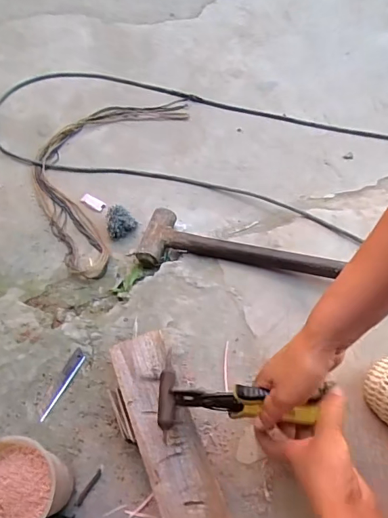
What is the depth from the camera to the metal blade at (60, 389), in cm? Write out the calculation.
Edges: (82, 350), (39, 422)
Physical span across the line of sight ≈ 11.3 cm
Apparent span = √((82 - 39)² + (422 - 350)²) = 84 px
Focal length ≈ 430 px
Distance = focal length × physical span / apparent span = 430 × 11.3 / 84 = 57.8 cm
